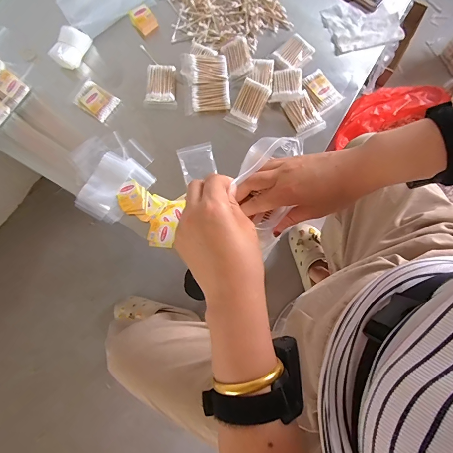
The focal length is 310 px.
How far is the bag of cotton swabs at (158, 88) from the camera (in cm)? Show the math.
Opposite edges: (161, 64), (161, 106)
Actual span ~ 8.4 cm
Span in the image = 106 - 64 = 42 px
Distance = focal length * actual span / span in the image = 310 * 8.4 / 42 = 62.0 cm
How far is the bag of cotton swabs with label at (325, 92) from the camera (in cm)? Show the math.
Opposite edges: (308, 75), (333, 107)
Actual span ~ 8.1 cm
Span in the image = sqrt((333 - 308)**2 + (107 - 75)**2) = 41 px
Distance = focal length * actual span / span in the image = 310 * 8.1 / 41 = 61.2 cm
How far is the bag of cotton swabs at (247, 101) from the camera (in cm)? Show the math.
Opposite edges: (259, 83), (238, 126)
Actual span ~ 9.4 cm
Span in the image = sqrt((259 - 238)**2 + (126 - 83)**2) = 48 px
Distance = focal length * actual span / span in the image = 310 * 9.4 / 48 = 60.7 cm
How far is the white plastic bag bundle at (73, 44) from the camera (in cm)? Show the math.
Opposite edges: (80, 30), (60, 65)
Actual span ~ 8.2 cm
Span in the image = sqrt((80 - 60)**2 + (65 - 30)**2) = 40 px
Distance = focal length * actual span / span in the image = 310 * 8.2 / 40 = 63.5 cm
